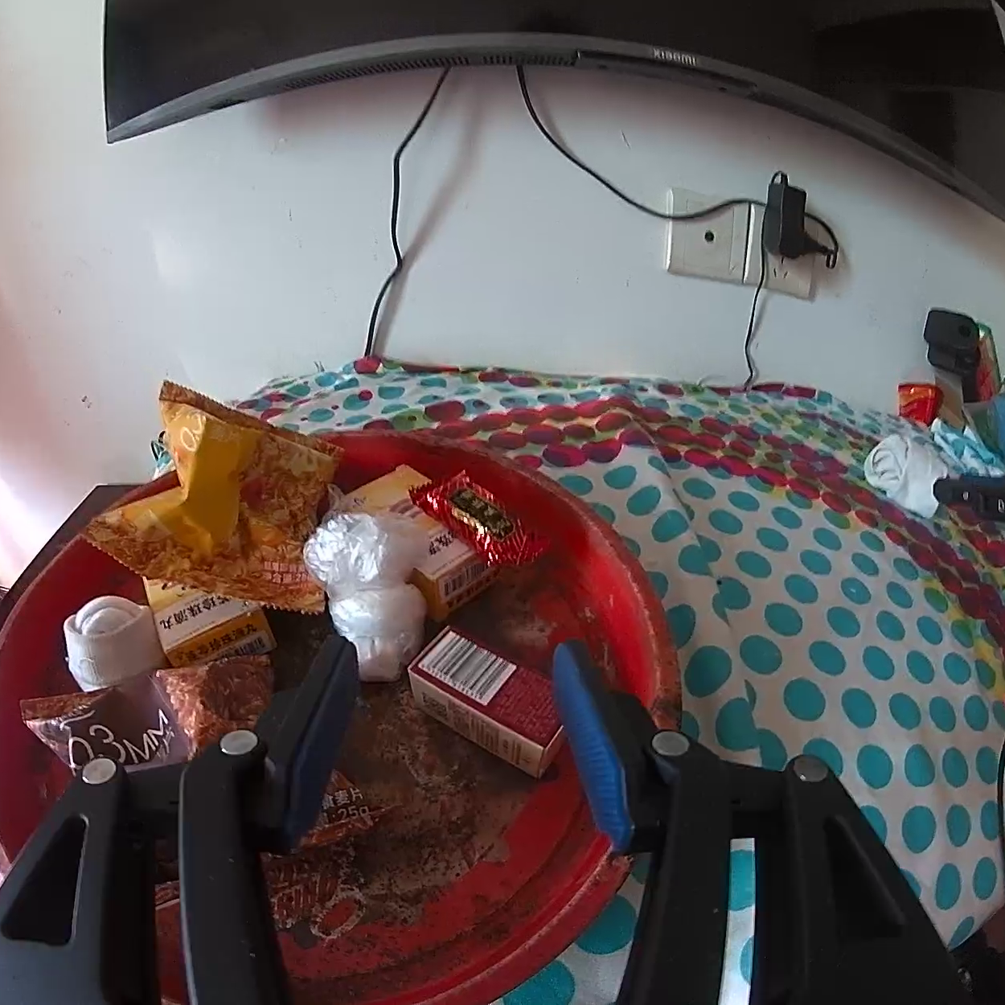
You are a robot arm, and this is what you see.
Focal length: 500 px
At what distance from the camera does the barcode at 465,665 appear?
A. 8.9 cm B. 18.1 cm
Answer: B. 18.1 cm
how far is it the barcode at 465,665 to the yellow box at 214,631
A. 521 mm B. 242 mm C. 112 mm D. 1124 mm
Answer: C. 112 mm
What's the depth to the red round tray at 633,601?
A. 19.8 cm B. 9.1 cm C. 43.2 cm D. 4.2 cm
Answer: A. 19.8 cm
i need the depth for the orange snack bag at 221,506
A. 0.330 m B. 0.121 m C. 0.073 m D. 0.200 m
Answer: D. 0.200 m
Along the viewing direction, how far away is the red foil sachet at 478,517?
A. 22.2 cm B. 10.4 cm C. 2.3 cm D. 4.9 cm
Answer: A. 22.2 cm
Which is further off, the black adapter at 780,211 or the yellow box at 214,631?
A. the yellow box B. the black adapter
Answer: B. the black adapter
